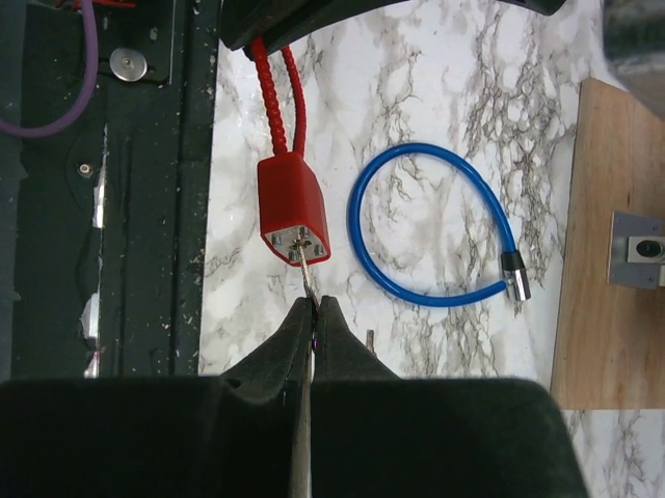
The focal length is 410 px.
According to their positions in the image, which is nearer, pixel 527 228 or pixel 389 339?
pixel 389 339

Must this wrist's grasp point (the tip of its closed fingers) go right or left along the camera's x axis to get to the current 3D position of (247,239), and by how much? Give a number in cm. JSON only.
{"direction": "left", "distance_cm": 7.9}

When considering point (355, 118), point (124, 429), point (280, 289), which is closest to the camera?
point (124, 429)

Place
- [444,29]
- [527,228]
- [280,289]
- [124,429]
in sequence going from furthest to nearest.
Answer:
1. [527,228]
2. [444,29]
3. [280,289]
4. [124,429]

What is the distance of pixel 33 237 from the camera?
1.108ft

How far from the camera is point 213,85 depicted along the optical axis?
15.73 inches

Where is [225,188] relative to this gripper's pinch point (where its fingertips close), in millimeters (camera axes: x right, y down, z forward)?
(-99, -80, 242)

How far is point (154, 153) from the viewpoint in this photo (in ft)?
1.221

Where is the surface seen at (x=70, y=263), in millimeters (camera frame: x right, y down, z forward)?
(-227, 10, 346)

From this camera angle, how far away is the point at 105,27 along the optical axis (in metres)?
0.353

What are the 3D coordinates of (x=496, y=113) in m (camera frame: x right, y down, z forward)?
(0.198, -0.170, 0.500)

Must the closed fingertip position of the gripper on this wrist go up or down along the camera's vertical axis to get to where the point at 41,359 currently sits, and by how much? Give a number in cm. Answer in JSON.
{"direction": "down", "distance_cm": 7.2}

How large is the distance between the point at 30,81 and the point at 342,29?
294 mm

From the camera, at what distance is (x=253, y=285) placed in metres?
0.401

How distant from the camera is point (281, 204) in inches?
5.37

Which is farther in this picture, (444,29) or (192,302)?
(444,29)

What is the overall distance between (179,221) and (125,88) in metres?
0.126

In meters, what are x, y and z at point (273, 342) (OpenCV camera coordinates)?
(-0.015, 0.022, 0.099)

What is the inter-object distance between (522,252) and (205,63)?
424mm

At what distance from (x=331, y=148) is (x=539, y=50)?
324mm

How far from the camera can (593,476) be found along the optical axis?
0.557 meters

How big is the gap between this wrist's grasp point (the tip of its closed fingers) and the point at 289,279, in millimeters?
267

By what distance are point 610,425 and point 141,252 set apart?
64.5cm

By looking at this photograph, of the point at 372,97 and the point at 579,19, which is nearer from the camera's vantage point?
the point at 372,97

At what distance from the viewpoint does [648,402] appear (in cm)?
57.7

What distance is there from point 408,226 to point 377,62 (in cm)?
18.4

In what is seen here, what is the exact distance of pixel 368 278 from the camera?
442 millimetres
